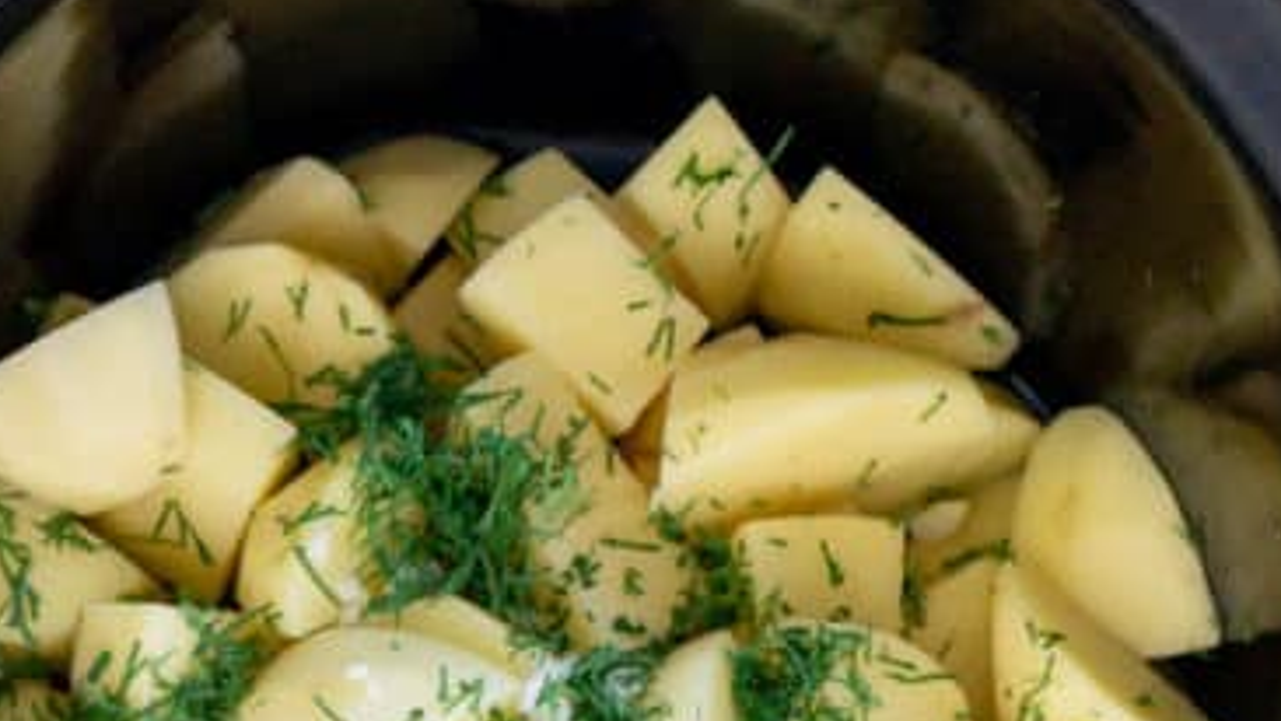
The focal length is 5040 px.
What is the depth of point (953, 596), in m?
0.662
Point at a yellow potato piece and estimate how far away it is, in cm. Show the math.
Position in the image: (820, 432)
Endpoints: (666, 442), (995, 418)
Size in pixels = √((995 - 666)² + (442 - 418)²) = 330 px
Real size ≈ 4.3 cm
Distance from the camera = focal length × real size / size in pixels = 5040 × 4.3 / 330 = 65.7 cm
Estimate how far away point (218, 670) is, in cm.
64.7
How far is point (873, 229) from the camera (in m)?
0.664
